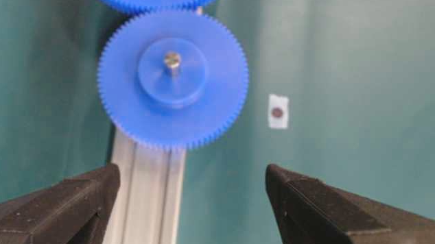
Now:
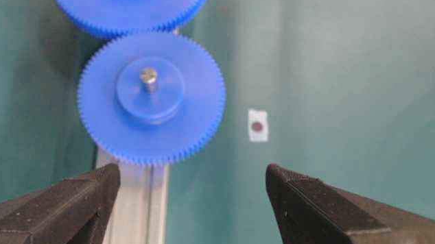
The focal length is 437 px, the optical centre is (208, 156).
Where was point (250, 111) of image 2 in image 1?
[271, 96]
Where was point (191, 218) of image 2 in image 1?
[207, 204]
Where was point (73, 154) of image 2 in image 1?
[89, 132]
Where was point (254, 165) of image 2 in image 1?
[273, 153]
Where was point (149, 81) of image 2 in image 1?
[172, 66]
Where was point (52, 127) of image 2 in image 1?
[69, 103]
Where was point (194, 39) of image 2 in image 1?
[219, 20]
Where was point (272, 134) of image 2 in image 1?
[293, 121]
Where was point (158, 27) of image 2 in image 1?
[183, 5]
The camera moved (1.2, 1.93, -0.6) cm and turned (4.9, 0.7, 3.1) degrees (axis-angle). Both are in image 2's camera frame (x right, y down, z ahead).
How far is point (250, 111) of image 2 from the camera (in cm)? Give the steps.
Same point in image 1: (271, 96)
Lens distortion: small
Without the rotation = (271, 96) rotated by (-4.9, -0.7, -3.1) degrees = (263, 131)
Shift in y = 131 - 111 = 20 px
Pixels from centre = 131 - 156 = -25 px
Depth = (focal length · move down - pixels from centre · move ahead) / shift = (437 · 1.93 - (-25) · (-0.6)) / 20 = (843.41 - 15) / 20 = 828.41 / 20 = 41.4 cm
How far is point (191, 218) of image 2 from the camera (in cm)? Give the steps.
Same point in image 1: (207, 204)
Lens distortion: small
Without the rotation = (207, 204) rotated by (-4.9, -0.7, -3.1) degrees = (205, 242)
Shift in y = 242 - 218 = 24 px
Pixels from centre = 242 - 156 = 86 px
Depth = (focal length · move down - pixels from centre · move ahead) / shift = (437 · 1.93 - 86 · (-0.6)) / 24 = (843.41 - (-51.6)) / 24 = 895.01 / 24 = 37.3 cm
